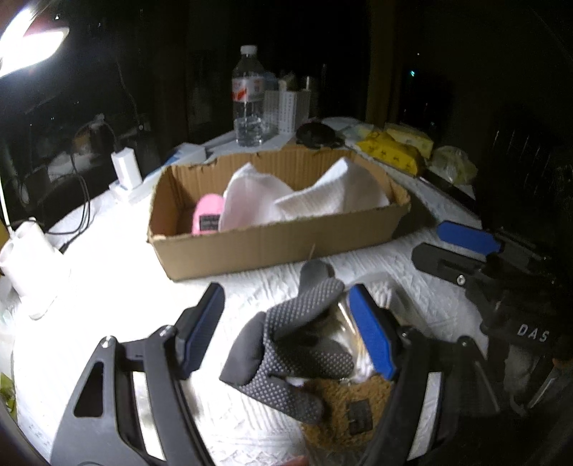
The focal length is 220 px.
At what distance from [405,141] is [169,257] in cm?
51.9

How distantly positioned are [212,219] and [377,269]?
7.10 inches

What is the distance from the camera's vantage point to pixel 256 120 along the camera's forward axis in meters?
0.416

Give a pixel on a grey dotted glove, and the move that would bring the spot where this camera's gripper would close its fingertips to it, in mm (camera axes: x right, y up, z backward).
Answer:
(297, 344), offset (10, -50, -18)

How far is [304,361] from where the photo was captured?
0.139 m

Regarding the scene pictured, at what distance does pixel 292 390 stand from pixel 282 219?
0.484ft

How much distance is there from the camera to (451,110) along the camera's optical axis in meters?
1.302

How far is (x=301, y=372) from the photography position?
0.438 feet

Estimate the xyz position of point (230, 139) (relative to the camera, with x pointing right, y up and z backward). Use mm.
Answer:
(-128, 214, -473)

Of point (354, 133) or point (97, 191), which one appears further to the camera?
point (354, 133)

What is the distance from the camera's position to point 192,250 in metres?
0.165

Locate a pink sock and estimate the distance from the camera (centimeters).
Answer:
(208,215), 20.2 centimeters

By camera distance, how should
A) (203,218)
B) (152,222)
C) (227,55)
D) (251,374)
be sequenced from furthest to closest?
1. (227,55)
2. (203,218)
3. (152,222)
4. (251,374)

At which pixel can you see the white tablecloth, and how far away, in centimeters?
(107, 272), 18.9 centimeters

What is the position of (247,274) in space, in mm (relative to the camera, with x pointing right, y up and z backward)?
(-37, -43, -213)

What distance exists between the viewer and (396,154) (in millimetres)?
386

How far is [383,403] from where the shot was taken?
0.101 metres

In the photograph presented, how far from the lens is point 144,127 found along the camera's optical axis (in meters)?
0.274

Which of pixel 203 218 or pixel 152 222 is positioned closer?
pixel 152 222

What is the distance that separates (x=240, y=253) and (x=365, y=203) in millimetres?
130
